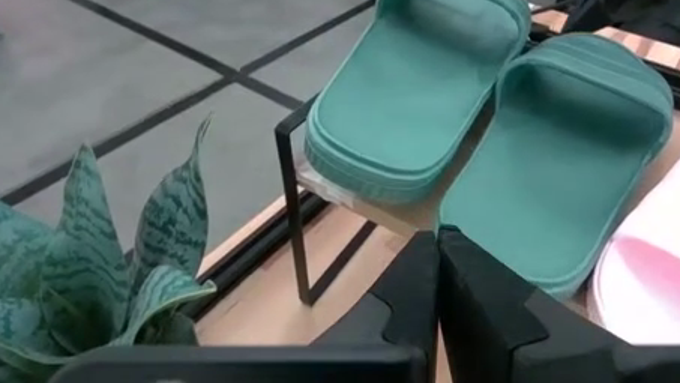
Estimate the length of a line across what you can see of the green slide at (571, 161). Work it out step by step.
Actual size ≈ 8.7 cm
Opposite edges: (494, 116), (629, 195)
Size in the image = √((629 − 494)² + (195 − 116)²) = 156 px
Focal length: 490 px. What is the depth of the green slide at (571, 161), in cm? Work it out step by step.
Distance from the camera = focal length × actual size / size in the image = 490 × 8.7 / 156 = 27.3 cm
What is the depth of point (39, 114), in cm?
195.7
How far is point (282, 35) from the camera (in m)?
2.55
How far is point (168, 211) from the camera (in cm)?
23.9
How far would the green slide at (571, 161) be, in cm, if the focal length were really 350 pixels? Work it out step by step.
Distance from the camera = focal length × actual size / size in the image = 350 × 8.7 / 156 = 19.5 cm
